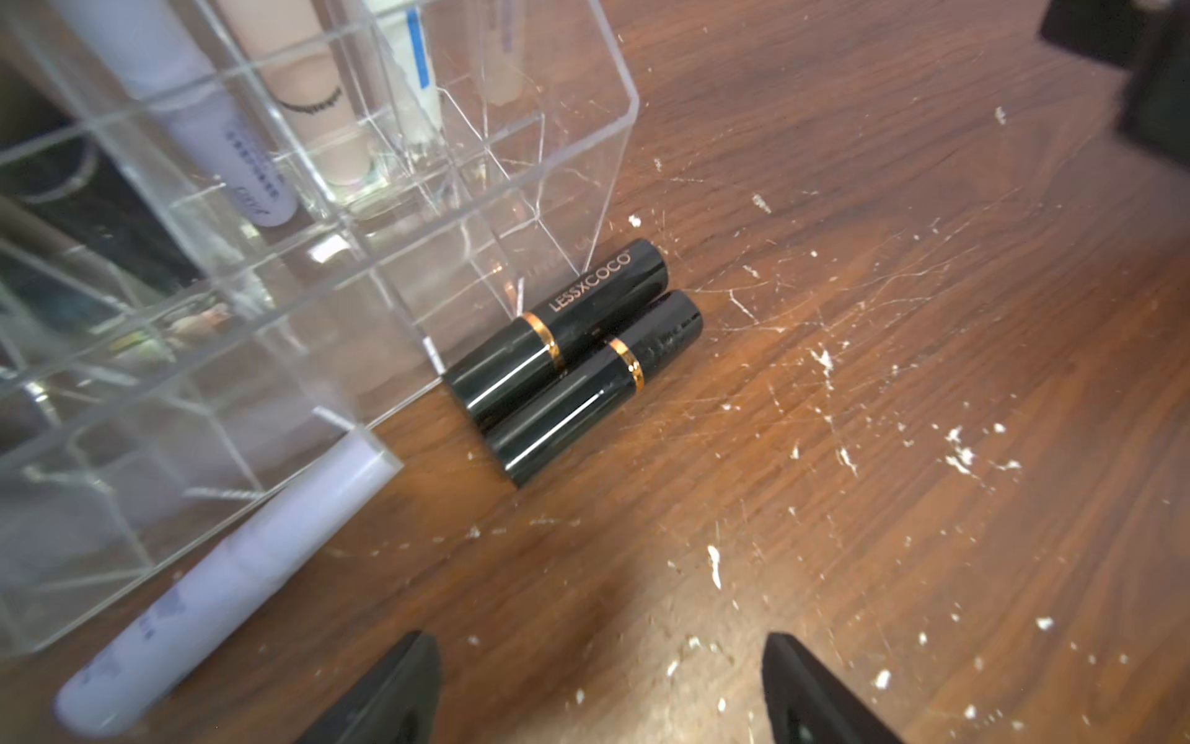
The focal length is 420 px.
Tell me if the black lipstick at <530, 438> would slide into a 0.03 m opening without touching the sides.
Answer: yes
Before I go further, how long is the black lipstick at <530, 438>?
Answer: 0.080 m
How far away from the viewer does the black lipstick at <530, 438> sit?
Answer: 0.123 m
